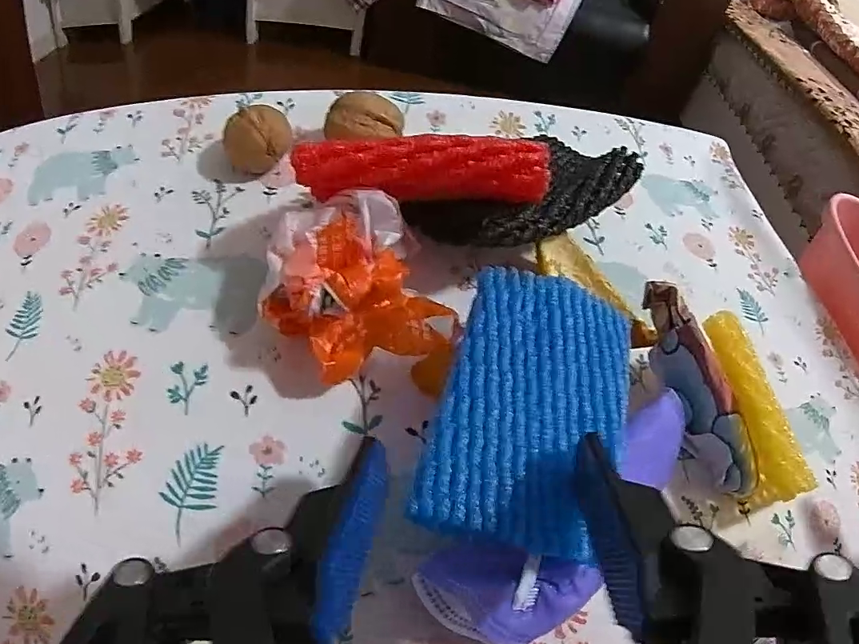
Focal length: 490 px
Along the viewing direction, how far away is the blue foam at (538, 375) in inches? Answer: 5.4 inches.
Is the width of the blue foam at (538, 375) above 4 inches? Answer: Nope.
